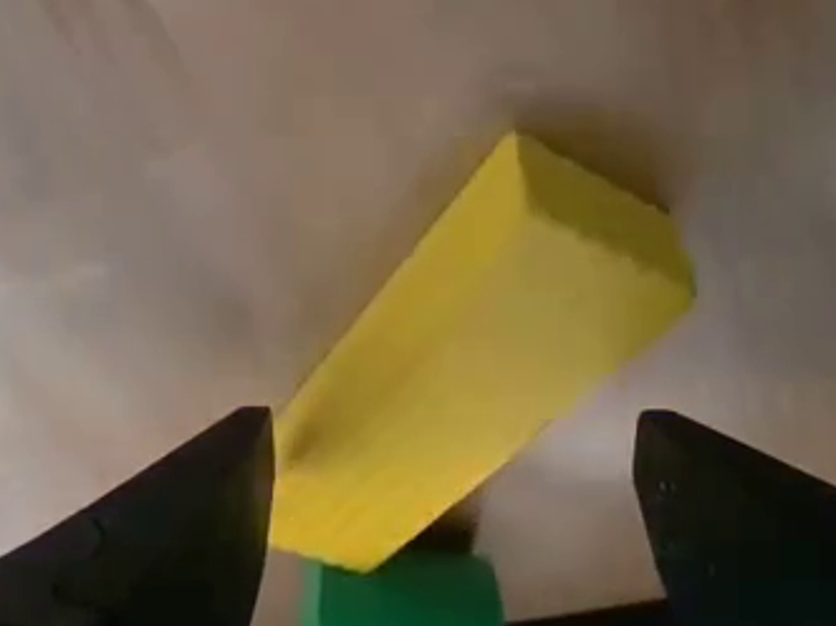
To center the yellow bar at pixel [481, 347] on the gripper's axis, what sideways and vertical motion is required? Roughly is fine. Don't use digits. Right zero centimetres and up two centimetres.
